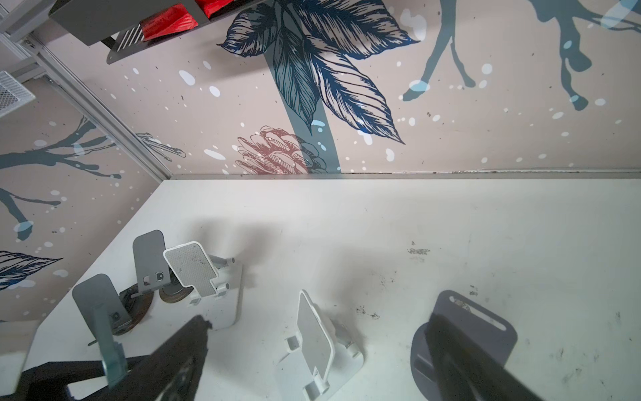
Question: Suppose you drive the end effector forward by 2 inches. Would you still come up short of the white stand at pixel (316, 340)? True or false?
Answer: true

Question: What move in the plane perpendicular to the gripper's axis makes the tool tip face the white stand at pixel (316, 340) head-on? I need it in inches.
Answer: left 0.1 inches, down 5.0 inches

